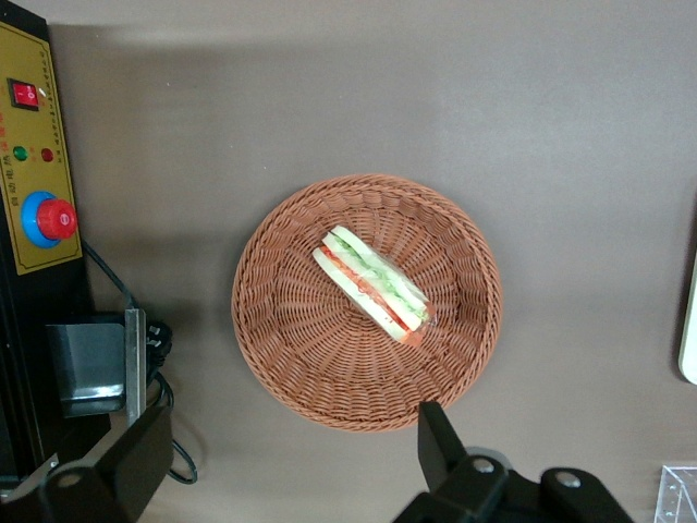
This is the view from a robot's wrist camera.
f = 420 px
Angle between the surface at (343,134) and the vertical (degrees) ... 90°
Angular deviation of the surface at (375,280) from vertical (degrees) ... 43°
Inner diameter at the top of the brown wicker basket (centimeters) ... 27.4 cm
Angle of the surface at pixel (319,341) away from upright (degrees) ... 88°
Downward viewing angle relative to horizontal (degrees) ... 78°
